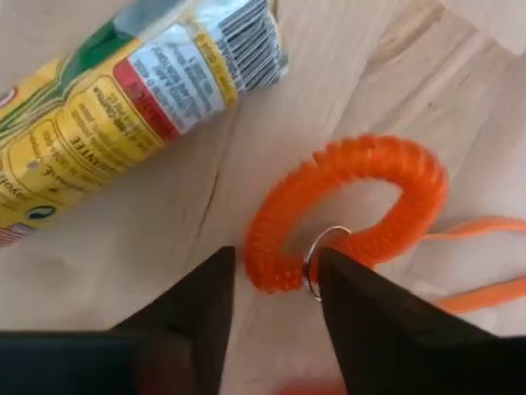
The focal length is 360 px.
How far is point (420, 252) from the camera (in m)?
0.121
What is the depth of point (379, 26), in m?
0.103
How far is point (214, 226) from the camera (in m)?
0.107
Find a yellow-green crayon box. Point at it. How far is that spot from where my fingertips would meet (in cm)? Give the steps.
Where the fingertips would meet: pixel (285, 260), depth ≈ 10.9 cm
Yellow-green crayon box: pixel (90, 115), depth ≈ 6.6 cm
Forward = object depth − fingertip depth = 6.6 − 10.9 = -4.3 cm
Right of the fingertips ≈ -4.0 cm
Down from the fingertips ≈ -3.4 cm
Straight-line distance = √(forward² + right² + down²) = √((-4.3)² + (-4.0)² + (-3.4)²) = 6.8 cm
